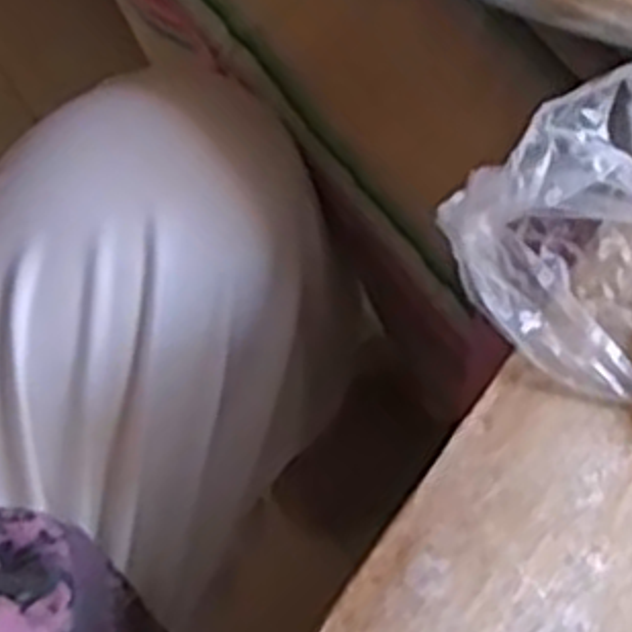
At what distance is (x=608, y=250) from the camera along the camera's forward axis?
332 millimetres

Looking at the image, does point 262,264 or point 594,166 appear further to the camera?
point 262,264

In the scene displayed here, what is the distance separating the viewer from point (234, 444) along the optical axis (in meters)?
0.474

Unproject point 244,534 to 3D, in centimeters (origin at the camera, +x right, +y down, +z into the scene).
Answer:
(-2.7, 8.4, 50.6)

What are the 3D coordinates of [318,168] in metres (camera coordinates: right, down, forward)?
(0.001, -0.060, 0.516)

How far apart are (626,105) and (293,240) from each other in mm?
172

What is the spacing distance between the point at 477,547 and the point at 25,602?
14.6 centimetres

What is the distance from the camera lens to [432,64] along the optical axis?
0.470 metres

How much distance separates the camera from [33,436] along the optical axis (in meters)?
0.428

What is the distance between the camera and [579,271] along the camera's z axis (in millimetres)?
333

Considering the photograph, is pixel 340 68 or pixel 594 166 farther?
pixel 340 68

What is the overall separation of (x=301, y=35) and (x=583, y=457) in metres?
0.253

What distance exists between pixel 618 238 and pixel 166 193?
6.56 inches

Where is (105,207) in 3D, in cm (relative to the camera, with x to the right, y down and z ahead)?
(-6.9, -3.6, 43.0)

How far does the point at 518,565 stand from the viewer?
31.3 cm

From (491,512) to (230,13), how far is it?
285mm

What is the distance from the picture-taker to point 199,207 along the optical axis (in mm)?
438

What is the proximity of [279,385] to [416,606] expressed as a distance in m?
0.178

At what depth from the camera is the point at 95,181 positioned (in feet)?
1.414

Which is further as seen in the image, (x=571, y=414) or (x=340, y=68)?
(x=340, y=68)

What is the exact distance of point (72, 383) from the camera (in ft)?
1.415
